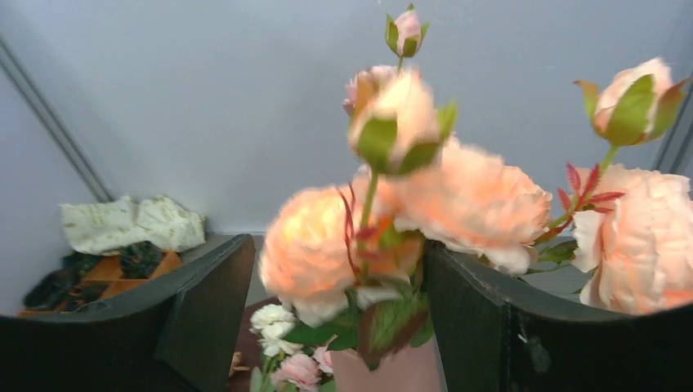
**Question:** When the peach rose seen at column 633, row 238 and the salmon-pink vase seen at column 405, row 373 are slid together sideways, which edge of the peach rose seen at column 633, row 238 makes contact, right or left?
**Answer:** Left

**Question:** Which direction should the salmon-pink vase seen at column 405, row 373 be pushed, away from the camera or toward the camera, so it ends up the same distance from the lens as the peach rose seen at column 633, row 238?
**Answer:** Toward the camera

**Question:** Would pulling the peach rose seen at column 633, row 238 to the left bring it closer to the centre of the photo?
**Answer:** Yes

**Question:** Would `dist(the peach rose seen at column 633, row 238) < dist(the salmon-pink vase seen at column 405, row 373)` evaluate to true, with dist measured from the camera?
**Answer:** Yes

